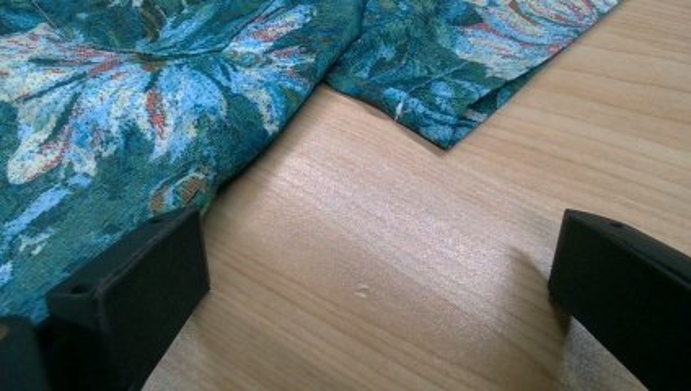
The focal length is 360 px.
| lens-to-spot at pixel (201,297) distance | 8 cm |
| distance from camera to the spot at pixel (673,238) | 10 cm |
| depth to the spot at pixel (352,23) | 13 cm |
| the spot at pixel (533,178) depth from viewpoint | 11 cm |
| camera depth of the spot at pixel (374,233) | 10 cm |
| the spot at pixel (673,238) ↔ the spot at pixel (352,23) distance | 12 cm |
